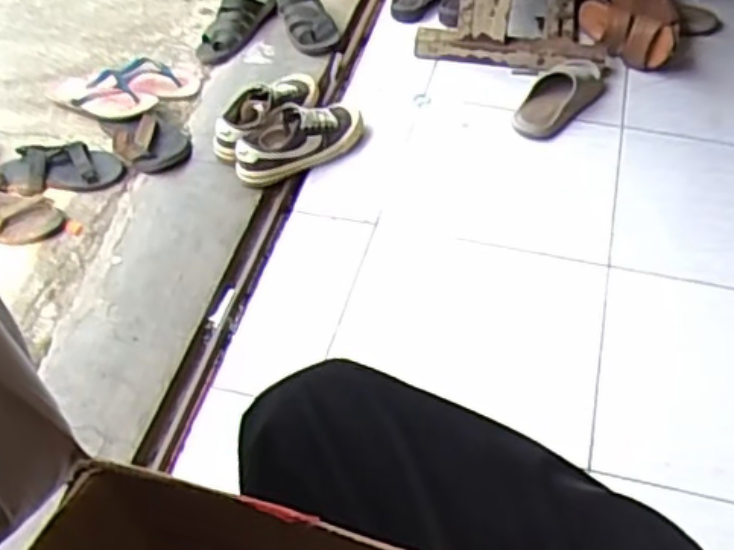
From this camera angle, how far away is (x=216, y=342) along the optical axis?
4.214ft

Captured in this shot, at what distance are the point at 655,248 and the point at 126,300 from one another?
2.796 feet

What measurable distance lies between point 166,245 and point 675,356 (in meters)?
0.806

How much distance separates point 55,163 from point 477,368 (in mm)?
801

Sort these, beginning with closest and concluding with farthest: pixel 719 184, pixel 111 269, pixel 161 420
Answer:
pixel 161 420
pixel 111 269
pixel 719 184

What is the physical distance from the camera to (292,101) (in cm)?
150.9

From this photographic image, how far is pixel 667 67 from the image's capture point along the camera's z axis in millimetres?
1731

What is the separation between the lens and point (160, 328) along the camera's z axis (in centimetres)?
127.3

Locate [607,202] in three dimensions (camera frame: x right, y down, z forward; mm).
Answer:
(416, -125, 1480)

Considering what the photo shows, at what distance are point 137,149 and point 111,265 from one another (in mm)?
261

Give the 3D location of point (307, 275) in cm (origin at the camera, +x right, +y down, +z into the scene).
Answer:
(-9.5, 0.1, 136.7)

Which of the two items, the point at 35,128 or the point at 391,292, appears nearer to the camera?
the point at 391,292

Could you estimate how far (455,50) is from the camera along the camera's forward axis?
1.678 meters

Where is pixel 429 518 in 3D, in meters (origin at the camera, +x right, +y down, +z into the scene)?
(0.035, 0.138, 0.482)

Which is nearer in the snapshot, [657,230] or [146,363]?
[146,363]

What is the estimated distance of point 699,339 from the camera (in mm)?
1296

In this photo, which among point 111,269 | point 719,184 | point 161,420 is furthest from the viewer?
point 719,184

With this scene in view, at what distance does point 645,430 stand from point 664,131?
68.9 cm

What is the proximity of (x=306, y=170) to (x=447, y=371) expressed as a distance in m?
0.424

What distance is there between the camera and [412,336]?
1371 millimetres

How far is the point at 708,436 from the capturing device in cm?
116.8

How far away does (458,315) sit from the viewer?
4.549ft

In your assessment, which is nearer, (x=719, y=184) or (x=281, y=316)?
(x=281, y=316)
